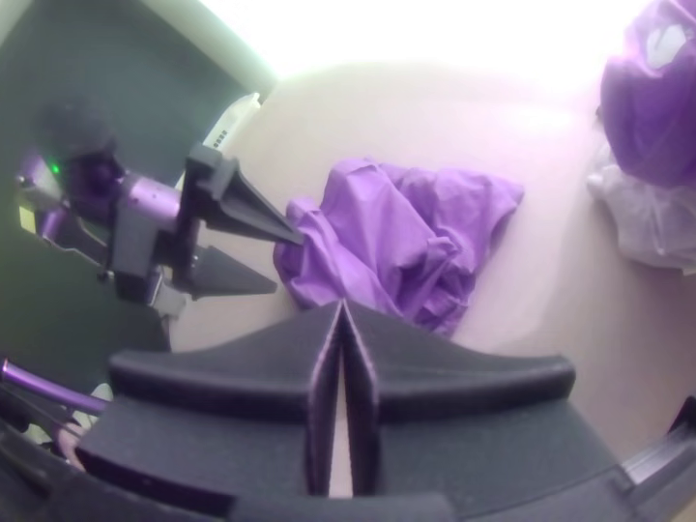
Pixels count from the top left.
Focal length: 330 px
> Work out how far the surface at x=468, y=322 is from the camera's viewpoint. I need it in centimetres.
28.8
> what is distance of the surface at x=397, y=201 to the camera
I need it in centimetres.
31.8
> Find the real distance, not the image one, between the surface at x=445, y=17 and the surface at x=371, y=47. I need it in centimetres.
18.6
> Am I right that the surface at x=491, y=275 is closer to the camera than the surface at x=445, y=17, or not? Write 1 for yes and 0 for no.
1
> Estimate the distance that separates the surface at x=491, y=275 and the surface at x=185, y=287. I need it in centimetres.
28.4
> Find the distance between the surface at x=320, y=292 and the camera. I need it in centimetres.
29.3
